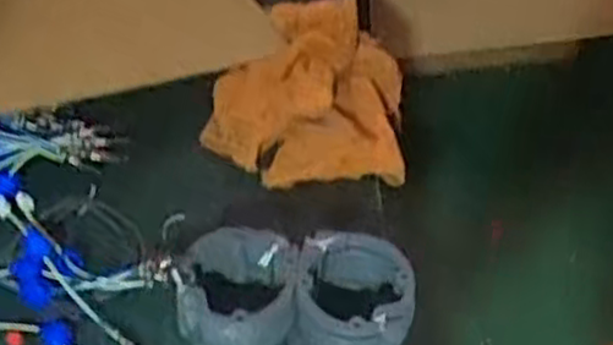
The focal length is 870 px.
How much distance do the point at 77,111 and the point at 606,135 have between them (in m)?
1.510

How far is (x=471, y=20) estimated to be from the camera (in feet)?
6.102

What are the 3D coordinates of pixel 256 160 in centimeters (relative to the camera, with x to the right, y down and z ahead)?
(-5.2, -1.2, 90.6)

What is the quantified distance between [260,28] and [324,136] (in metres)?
0.235

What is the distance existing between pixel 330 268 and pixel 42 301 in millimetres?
263

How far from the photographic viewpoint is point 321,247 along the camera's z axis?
759 millimetres

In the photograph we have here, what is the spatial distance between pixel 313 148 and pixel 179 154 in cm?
14.0

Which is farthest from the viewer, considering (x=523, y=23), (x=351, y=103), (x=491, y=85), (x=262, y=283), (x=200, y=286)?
(x=491, y=85)

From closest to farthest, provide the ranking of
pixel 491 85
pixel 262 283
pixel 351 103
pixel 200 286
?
pixel 200 286
pixel 262 283
pixel 351 103
pixel 491 85

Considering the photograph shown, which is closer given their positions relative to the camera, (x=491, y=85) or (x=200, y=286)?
(x=200, y=286)

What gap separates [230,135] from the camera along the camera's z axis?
907mm

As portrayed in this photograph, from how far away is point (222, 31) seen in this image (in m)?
1.092

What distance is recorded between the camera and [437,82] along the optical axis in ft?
6.702

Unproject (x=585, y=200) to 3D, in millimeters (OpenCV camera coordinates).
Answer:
(697, 69, 2160)

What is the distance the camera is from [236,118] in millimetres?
909

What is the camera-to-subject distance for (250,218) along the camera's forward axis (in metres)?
0.856

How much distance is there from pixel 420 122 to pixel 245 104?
4.108 feet

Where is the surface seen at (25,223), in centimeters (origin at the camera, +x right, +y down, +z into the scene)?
(-26.7, 4.9, 82.8)

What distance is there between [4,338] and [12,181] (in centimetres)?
17.1

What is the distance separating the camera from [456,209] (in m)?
2.127

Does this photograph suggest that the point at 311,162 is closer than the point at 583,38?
Yes

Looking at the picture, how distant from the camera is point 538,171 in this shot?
2114mm
